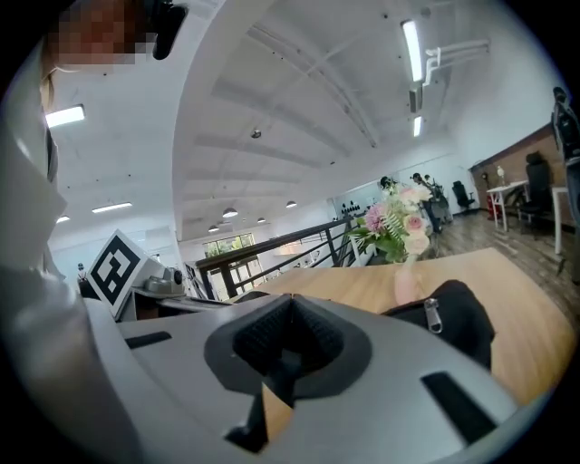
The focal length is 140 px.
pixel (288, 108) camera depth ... 2.48 metres
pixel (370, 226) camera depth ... 0.27 metres
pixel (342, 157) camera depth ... 5.41 metres
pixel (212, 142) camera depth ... 2.86 metres
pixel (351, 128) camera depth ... 3.49 metres
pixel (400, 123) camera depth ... 3.06 metres
